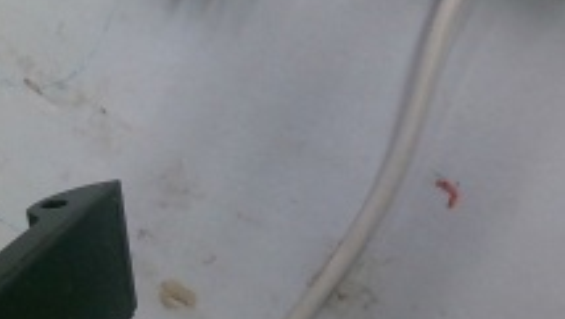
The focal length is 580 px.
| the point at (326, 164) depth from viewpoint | 8.6 inches |
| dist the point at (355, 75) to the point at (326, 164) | 1.4 inches |
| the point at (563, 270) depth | 7.7 inches |
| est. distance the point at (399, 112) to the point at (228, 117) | 2.6 inches |
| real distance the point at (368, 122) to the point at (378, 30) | 1.4 inches |
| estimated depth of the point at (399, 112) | 8.4 inches |
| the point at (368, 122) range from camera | 8.5 inches |
